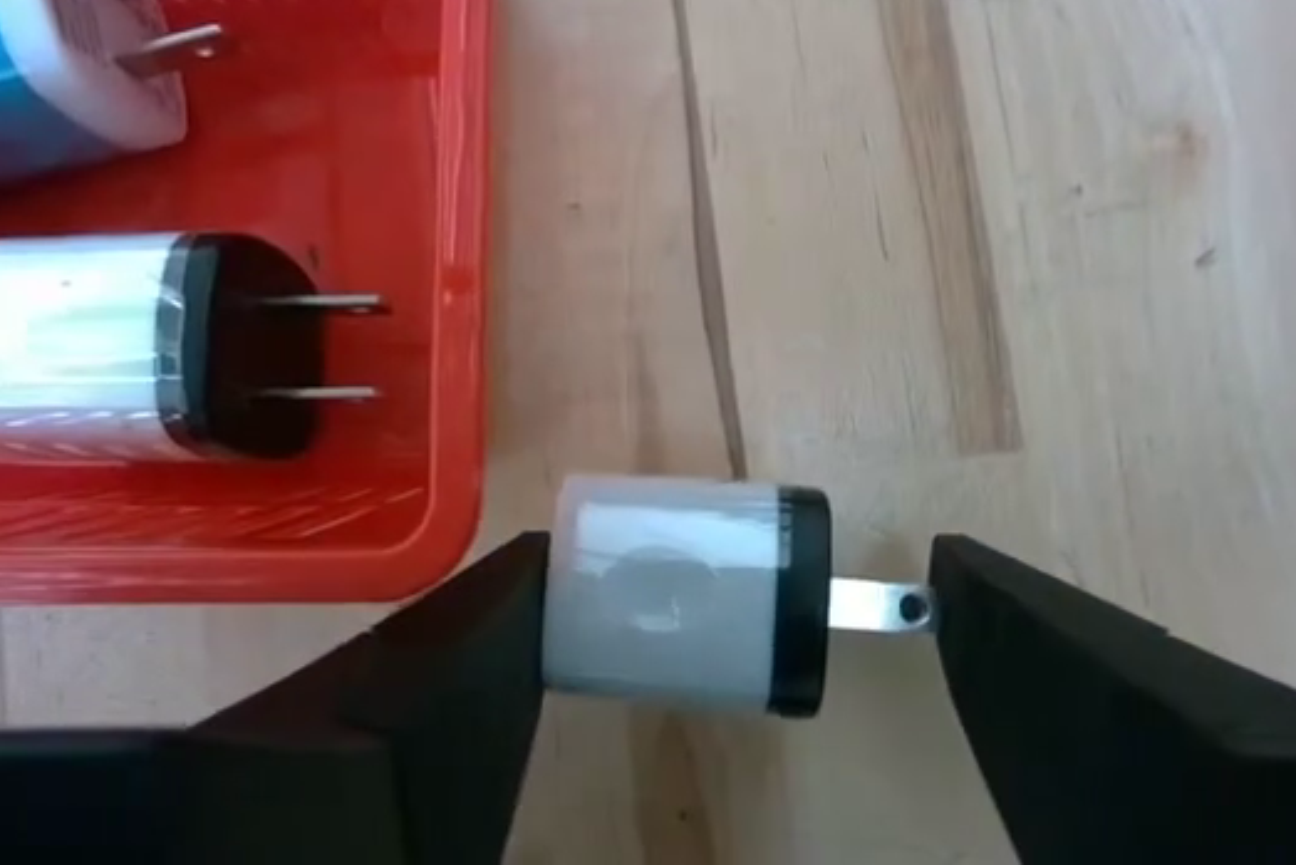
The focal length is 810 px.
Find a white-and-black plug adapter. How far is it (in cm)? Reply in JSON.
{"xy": [95, 345], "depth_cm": 10.1}
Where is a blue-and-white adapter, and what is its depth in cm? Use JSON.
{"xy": [18, 60], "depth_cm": 10.7}
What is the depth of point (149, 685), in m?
0.130
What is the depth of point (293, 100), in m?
0.139
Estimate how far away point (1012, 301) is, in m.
0.131
